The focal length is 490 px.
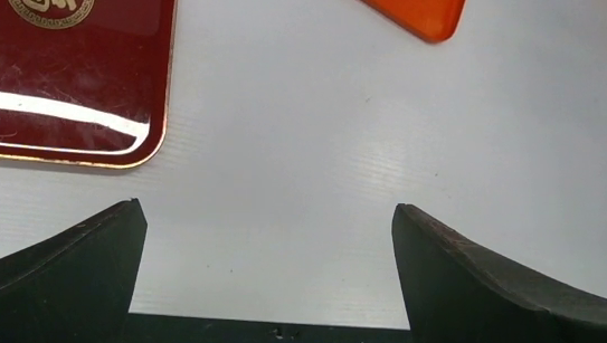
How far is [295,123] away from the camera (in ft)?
1.295

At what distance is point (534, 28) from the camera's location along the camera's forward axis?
532 mm

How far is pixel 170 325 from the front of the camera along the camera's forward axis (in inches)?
13.48

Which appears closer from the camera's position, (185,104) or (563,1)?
(185,104)

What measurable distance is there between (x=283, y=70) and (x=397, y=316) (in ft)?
0.762

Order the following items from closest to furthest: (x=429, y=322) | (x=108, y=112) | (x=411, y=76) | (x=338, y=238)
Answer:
(x=429, y=322) < (x=108, y=112) < (x=338, y=238) < (x=411, y=76)

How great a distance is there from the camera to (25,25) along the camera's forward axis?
30.8cm

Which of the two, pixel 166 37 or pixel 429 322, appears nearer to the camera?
pixel 429 322

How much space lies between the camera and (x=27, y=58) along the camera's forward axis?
1.009ft

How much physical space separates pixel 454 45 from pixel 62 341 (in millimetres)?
459

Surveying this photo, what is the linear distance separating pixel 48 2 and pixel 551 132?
1.625 ft

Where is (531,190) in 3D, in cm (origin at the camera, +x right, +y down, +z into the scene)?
(23.6, 1.9, 51.2)

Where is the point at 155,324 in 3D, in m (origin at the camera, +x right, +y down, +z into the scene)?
(-0.104, 0.107, 0.338)

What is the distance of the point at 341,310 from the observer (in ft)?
1.321

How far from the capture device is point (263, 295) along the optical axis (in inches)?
14.69

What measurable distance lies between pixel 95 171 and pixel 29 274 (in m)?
0.256

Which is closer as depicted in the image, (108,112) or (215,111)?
(108,112)

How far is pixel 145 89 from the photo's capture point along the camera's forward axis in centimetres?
34.0

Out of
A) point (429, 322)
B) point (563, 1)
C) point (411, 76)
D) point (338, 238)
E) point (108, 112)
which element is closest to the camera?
point (429, 322)

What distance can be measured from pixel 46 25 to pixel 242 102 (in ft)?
0.477

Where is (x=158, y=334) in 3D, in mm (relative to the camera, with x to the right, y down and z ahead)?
(-102, 114, 339)

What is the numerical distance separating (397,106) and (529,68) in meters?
0.184

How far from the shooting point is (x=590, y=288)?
543 millimetres
